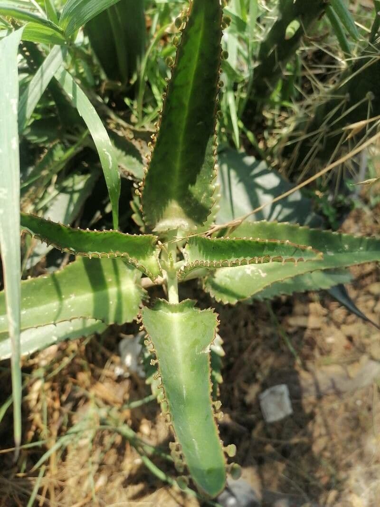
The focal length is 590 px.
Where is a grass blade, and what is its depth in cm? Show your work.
Position in the image: (96, 136)
Endpoints: (69, 2), (118, 227)
Size in pixels = sqrt((118 - 69)**2 + (227 - 2)**2) = 230 px
Real size ~ 13.9 cm
Distance = focal length * real size / size in pixels = 590 * 13.9 / 230 = 35.7 cm
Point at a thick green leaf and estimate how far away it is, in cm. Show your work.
Position in the image: (189, 385)
Endpoints: (173, 304), (212, 496)
Size in pixels = sqrt((212 - 173)**2 + (496 - 304)**2) = 196 px
Real size ~ 10.5 cm
Distance = focal length * real size / size in pixels = 590 * 10.5 / 196 = 31.6 cm
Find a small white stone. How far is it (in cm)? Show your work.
Position in the image: (275, 403)
Endpoints: (271, 422), (280, 384)
Size in pixels = sqrt((280 - 271)**2 + (422 - 384)**2) = 39 px
Real size ~ 3.4 cm
Distance = focal length * real size / size in pixels = 590 * 3.4 / 39 = 51.4 cm
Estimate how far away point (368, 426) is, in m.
0.519
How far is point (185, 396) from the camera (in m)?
0.313
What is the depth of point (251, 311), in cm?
52.4
